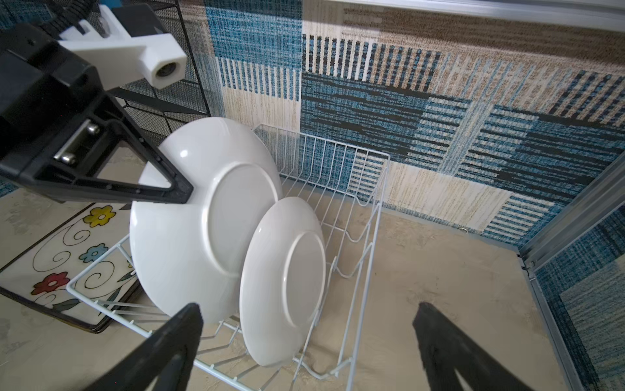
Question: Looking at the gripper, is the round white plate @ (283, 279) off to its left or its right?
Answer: left

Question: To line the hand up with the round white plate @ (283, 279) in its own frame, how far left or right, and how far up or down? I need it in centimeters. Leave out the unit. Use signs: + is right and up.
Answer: [-2.8, -8.5]

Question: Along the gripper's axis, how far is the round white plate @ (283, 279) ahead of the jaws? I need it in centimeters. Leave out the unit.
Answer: 10.1

